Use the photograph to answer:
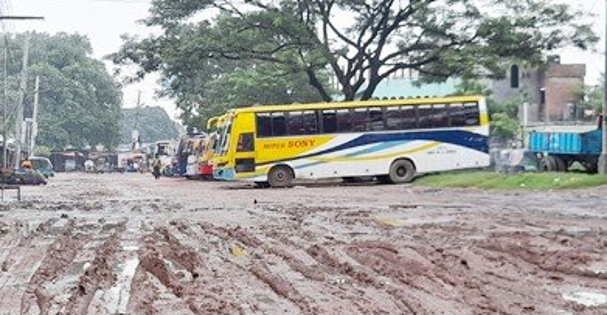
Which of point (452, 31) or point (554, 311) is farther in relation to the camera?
point (452, 31)

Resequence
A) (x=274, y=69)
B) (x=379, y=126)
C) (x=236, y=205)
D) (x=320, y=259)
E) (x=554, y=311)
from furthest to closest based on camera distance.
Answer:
(x=274, y=69) → (x=379, y=126) → (x=236, y=205) → (x=320, y=259) → (x=554, y=311)

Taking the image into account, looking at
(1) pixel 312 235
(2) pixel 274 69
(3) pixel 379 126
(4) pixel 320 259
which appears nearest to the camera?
(4) pixel 320 259

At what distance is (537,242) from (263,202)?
1074 centimetres

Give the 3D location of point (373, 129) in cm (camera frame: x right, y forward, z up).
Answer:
(251, 3135, 100)

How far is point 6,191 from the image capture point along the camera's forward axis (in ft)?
101

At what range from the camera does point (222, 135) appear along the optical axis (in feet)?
113

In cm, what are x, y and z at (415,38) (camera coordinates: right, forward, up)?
(447, 3512, 479)

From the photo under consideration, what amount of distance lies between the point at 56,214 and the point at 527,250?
34.4 ft

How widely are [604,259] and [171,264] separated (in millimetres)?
4409

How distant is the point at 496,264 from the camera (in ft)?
28.2

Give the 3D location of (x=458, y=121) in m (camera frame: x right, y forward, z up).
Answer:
(5.60, 31.65, 1.28)

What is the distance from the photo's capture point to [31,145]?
59.1 metres

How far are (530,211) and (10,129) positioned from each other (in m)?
57.8

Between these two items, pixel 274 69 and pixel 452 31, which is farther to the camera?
pixel 274 69

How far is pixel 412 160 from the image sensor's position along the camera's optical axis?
3168 centimetres

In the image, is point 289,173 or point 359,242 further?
point 289,173

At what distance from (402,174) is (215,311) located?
1017 inches

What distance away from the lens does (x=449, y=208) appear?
54.8 ft

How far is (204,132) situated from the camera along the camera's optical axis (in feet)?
157

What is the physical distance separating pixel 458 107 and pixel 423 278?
80.1 feet

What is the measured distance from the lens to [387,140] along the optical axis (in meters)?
31.3

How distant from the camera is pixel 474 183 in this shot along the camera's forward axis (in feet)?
91.9
